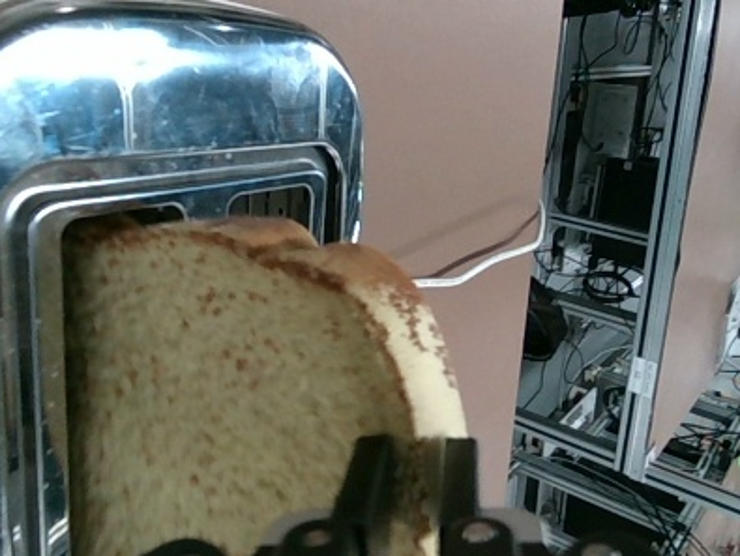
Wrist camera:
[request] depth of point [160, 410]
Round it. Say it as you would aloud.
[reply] twenty centimetres
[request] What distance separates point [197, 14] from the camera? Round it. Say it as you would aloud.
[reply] twenty centimetres
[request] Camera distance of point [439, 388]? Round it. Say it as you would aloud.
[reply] sixteen centimetres
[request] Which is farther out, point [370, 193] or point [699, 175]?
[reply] point [699, 175]
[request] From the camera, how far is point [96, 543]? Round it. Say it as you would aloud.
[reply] twenty-two centimetres
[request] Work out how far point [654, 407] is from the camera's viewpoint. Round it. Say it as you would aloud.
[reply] one hundred forty-three centimetres
